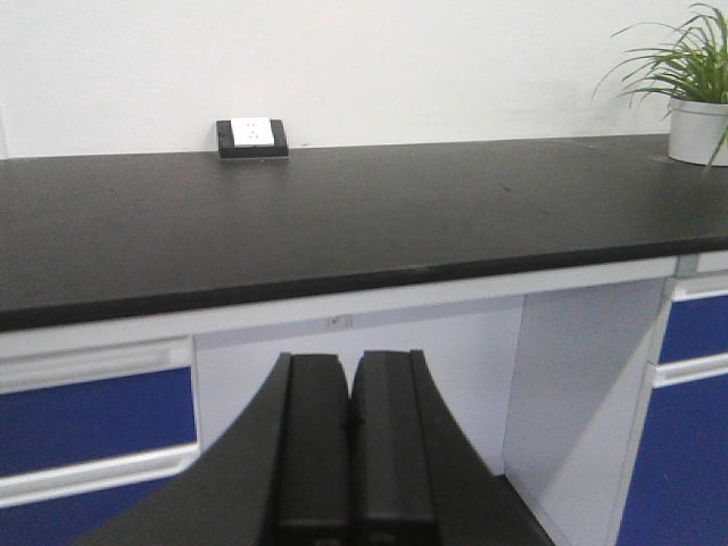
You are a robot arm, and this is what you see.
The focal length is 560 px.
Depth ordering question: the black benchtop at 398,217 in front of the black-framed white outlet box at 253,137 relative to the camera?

yep

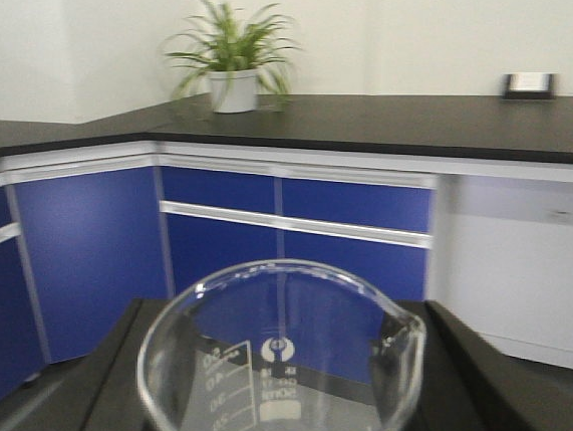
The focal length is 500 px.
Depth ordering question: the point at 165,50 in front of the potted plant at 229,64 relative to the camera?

nope

